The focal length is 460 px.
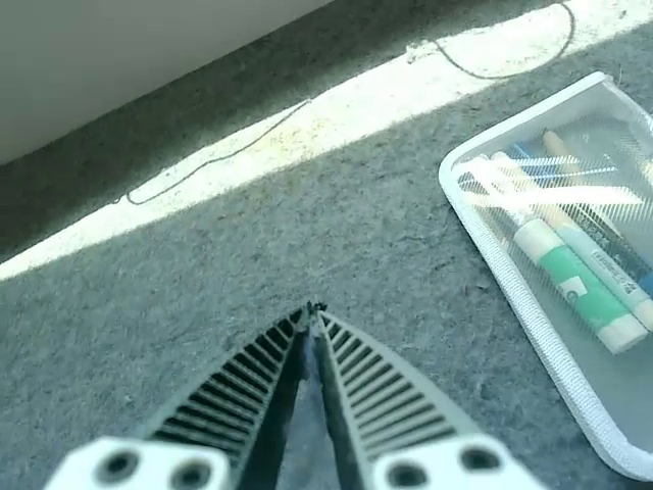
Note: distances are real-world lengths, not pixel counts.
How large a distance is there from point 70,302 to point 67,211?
10.6cm

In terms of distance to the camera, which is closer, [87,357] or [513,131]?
[513,131]

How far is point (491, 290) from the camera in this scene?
27.2cm

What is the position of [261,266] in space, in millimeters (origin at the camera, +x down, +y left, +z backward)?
(16, 48, -337)

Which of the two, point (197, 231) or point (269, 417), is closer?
point (269, 417)

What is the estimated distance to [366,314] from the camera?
291 mm

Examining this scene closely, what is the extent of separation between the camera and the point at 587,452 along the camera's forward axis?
0.220 metres

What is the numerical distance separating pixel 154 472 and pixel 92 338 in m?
0.328

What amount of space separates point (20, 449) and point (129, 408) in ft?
0.306

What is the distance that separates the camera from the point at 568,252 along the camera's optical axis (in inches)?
9.92

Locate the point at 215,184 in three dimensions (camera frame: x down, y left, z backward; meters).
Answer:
(-0.052, 0.095, -0.395)

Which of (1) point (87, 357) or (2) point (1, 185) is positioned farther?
(2) point (1, 185)

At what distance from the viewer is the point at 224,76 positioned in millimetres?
463

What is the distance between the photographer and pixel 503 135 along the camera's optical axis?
321 mm

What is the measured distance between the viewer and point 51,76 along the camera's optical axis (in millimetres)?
454

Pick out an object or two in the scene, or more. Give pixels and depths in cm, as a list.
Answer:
- pouch (541, 342): 23.6 cm

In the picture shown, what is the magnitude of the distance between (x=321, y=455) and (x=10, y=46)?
0.445m

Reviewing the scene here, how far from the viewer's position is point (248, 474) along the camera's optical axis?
7.8 cm
